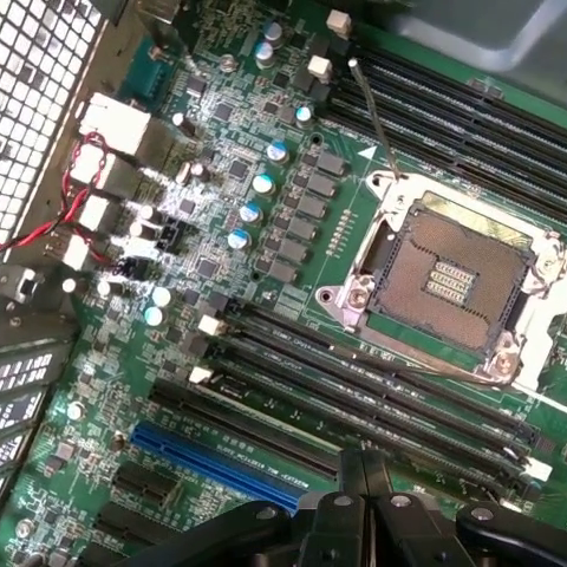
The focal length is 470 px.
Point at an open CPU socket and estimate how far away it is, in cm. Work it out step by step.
Position in the image: (451, 284)
Edge pixels: (363, 240), (550, 324)
Apparent span = sqrt((550 - 363)**2 + (324 - 240)**2) = 205 px
Real span ~ 8.7 cm
Distance from the camera = focal length * real span / apparent span = 470 * 8.7 / 205 = 19.9 cm
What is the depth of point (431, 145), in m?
0.203
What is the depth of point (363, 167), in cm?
20.7
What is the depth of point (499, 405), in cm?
20.6
